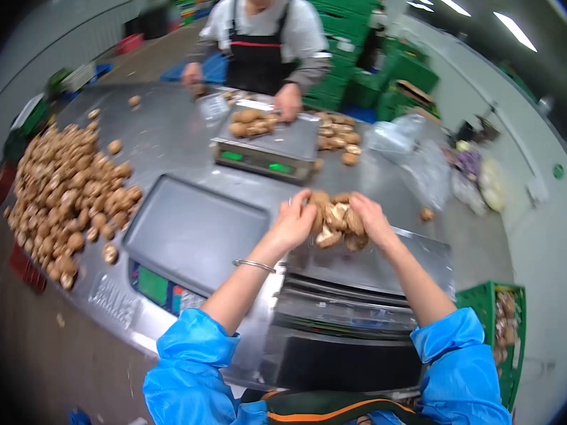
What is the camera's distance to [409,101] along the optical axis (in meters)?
1.865

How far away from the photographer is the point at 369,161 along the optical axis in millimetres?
979

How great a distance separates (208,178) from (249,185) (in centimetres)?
15.6

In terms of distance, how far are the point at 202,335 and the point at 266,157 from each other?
572mm

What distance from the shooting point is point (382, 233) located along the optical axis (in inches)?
13.08

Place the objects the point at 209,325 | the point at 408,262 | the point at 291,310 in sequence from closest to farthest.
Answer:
the point at 209,325 → the point at 408,262 → the point at 291,310

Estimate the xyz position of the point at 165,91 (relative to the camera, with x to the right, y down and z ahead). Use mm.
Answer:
(-675, -679, 956)

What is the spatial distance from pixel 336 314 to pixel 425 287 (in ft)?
0.616

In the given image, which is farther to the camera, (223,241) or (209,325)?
(223,241)

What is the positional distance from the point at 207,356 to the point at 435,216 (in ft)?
3.328

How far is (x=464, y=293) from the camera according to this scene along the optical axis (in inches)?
21.94

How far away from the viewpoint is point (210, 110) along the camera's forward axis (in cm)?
87.7

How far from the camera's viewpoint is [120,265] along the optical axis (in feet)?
1.671

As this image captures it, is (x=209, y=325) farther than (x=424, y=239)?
No

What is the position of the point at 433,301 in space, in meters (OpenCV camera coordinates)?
(0.244, 0.149, 0.272)

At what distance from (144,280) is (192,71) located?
87.3 cm

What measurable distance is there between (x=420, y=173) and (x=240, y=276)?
0.971 metres

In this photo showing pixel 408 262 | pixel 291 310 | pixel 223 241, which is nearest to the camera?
pixel 408 262

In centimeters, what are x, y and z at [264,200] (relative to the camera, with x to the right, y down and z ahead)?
(-5.9, -3.6, 66.8)

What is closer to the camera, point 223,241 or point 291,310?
point 291,310

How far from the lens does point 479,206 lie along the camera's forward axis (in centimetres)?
94.0

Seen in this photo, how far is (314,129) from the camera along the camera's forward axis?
0.755 metres

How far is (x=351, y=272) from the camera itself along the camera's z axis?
44.5cm
